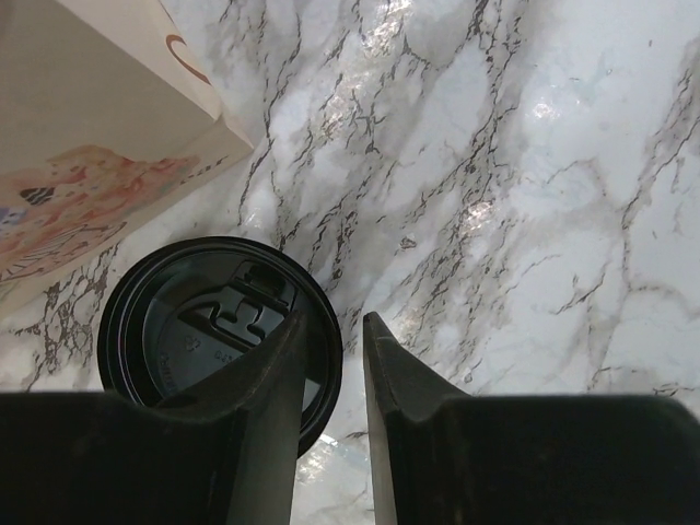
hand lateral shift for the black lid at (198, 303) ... left by 5 centimeters
